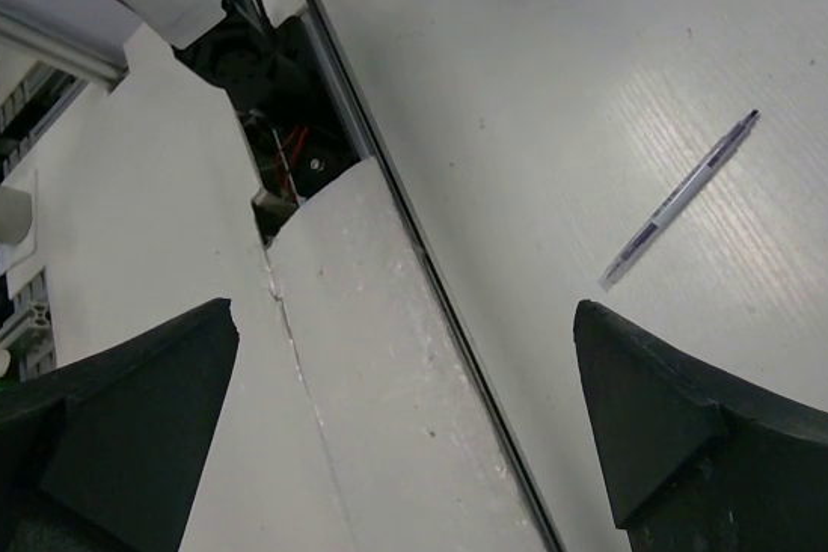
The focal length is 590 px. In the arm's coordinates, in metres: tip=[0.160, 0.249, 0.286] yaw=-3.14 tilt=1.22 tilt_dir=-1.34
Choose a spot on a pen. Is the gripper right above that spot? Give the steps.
Pen: pixel (726, 147)
Going straight down, the gripper lands at: (641, 372)
Error right in the picture ~ 0.066 m
Error up in the picture ~ 0.136 m
Picture right, in the arm's axes = (cos(yaw), sin(yaw)) = (cos(-3.14), sin(-3.14)) = (-1.000, -0.002)
Picture up, in the arm's axes = (-sin(yaw), cos(yaw)) = (0.002, -1.000)
Move = error right * picture right + error up * picture up = 0.066 * (-1.000, -0.002) + 0.136 * (0.002, -1.000) = (-0.066, -0.136) m
Target = tip + move = (0.160, 0.249) + (-0.066, -0.136) = (0.094, 0.113) m
Distance to move = sqrt((-0.066)**2 + (-0.136)**2) = 0.151 m
Lined up (within 0.02 m)? 0.151 >= 0.02, so no
